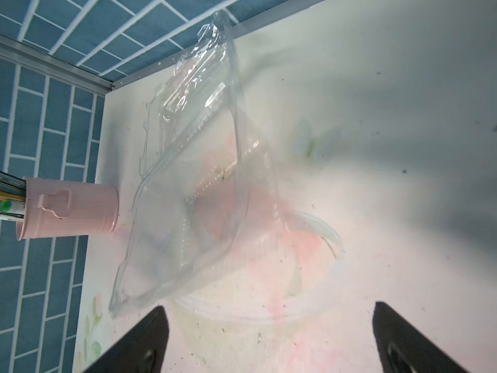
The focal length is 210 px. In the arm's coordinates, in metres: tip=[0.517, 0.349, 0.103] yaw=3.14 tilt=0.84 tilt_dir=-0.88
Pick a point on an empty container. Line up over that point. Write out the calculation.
Empty container: pixel (189, 193)
Where the gripper would land: (329, 277)
Error right in the picture: about -0.178 m
Error up in the picture: about 0.075 m
Picture right, in the arm's axes = (cos(yaw), sin(yaw)) = (cos(3.14), sin(3.14)) = (-1.000, 0.002)
Picture up, in the arm's axes = (-sin(yaw), cos(yaw)) = (-0.002, -1.000)
Move = error right * picture right + error up * picture up = -0.178 * (-1.000, 0.002) + 0.075 * (-0.002, -1.000) = (0.178, -0.075) m
New position = tip + move = (0.517, 0.349) + (0.178, -0.075) = (0.695, 0.274) m
Distance to move = sqrt(0.178^2 + (-0.075)^2) = 0.193 m
Lined up to begin with (within 0.02 m)? 0.193 >= 0.02, so no
